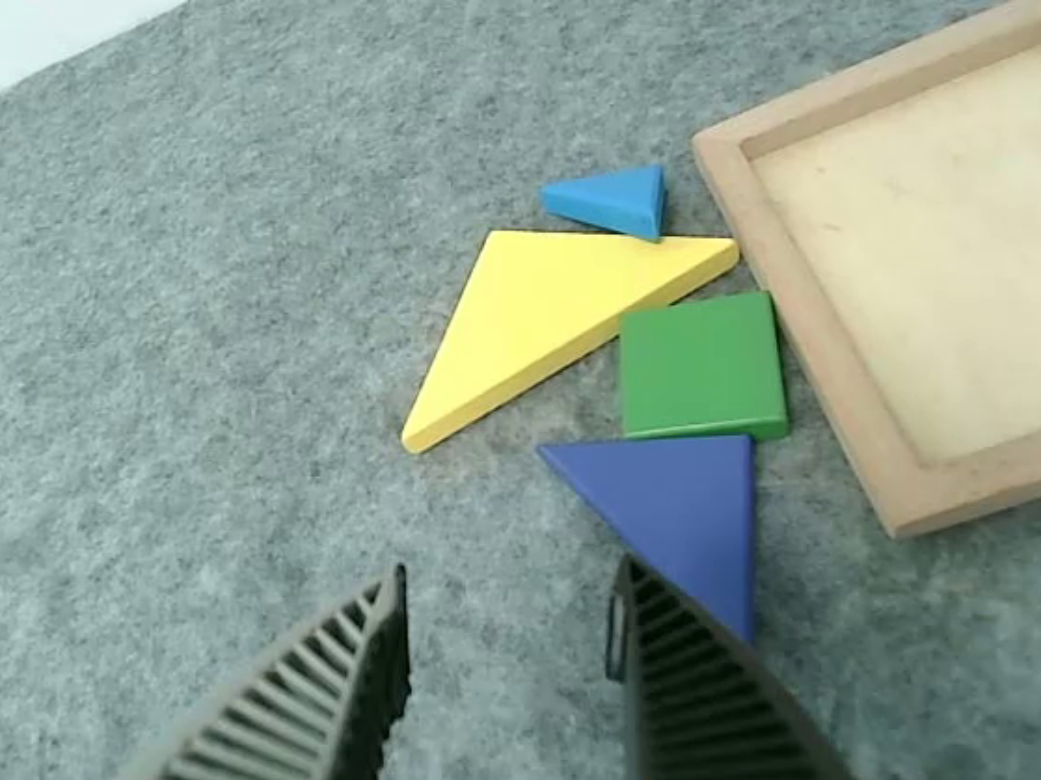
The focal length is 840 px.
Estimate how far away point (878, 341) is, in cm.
17.3
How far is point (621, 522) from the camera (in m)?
0.168
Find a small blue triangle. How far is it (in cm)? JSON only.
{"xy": [622, 200], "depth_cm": 20.8}
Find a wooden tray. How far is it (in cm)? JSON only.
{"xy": [907, 200], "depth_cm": 18.5}
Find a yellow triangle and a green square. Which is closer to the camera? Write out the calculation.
Yellow triangle: pixel (544, 298), depth: about 20.7 cm
Green square: pixel (701, 373), depth: about 18.2 cm
Comparison: 18.2 < 20.7
Closer to the camera: green square
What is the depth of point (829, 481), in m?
0.166
